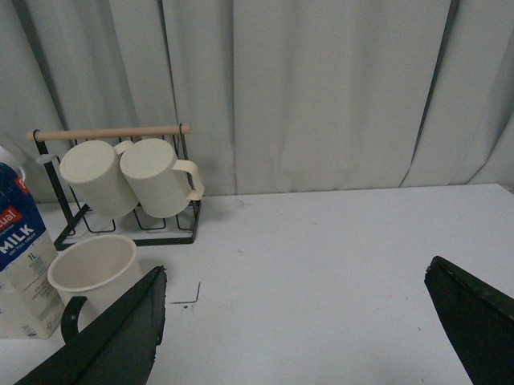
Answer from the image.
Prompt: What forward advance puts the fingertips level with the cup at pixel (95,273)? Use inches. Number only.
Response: 9.1

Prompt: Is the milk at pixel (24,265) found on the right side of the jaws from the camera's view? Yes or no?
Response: No.

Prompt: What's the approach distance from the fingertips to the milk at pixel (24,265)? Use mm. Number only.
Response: 180

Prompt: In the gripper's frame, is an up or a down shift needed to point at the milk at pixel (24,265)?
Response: down

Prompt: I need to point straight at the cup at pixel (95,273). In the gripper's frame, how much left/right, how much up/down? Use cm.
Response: 22.1 left, then 22.5 down

